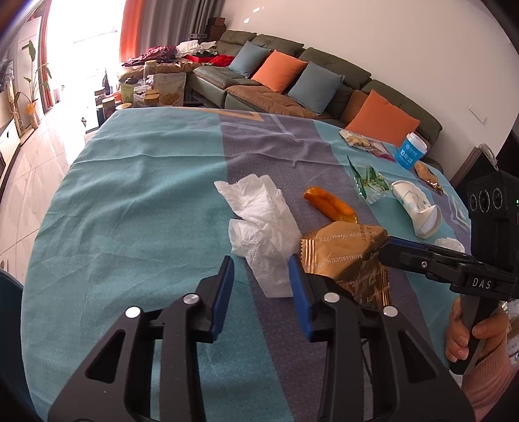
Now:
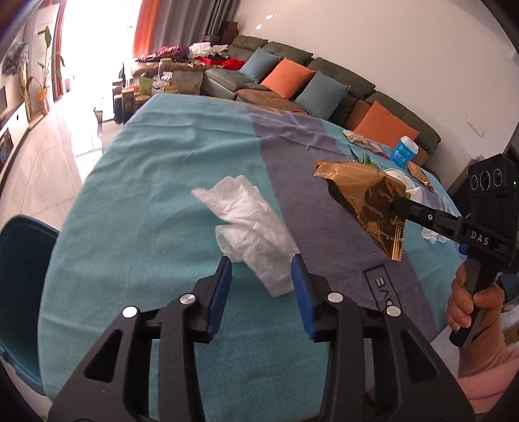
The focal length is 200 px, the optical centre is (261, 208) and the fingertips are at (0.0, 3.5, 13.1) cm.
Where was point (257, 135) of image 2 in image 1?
[226, 156]
